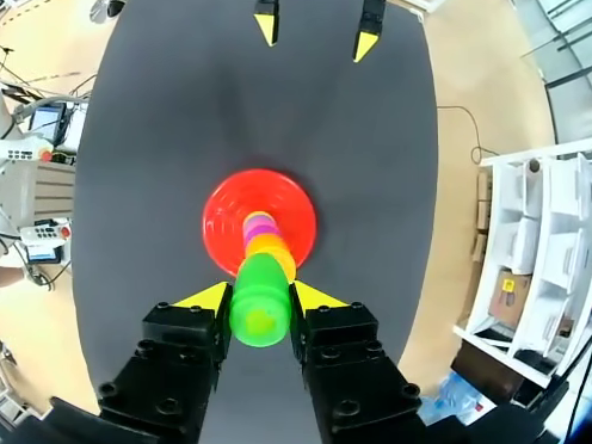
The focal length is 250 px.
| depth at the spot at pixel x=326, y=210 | 39.8 cm |
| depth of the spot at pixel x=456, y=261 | 126.7 cm |
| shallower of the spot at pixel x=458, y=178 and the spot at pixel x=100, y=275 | The spot at pixel x=100, y=275 |
